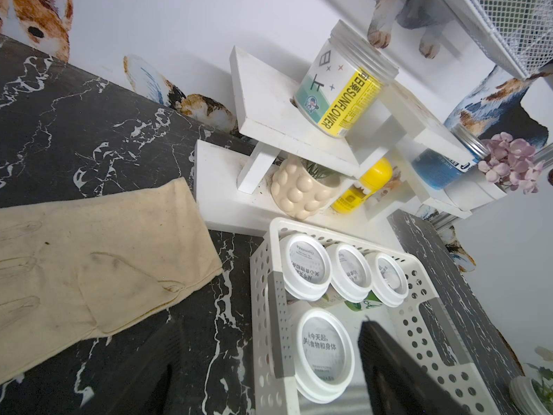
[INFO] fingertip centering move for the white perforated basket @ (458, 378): 25.4 cm to the right; 26.0 cm down
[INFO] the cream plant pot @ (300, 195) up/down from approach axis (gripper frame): 6.3 cm down
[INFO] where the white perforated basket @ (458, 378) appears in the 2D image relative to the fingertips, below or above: below
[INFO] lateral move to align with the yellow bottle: 18.3 cm to the right
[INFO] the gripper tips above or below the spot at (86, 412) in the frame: above
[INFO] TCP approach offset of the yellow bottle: 32.8 cm
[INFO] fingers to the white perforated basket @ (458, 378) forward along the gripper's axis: 12.1 cm
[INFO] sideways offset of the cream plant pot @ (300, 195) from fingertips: 4.0 cm to the right
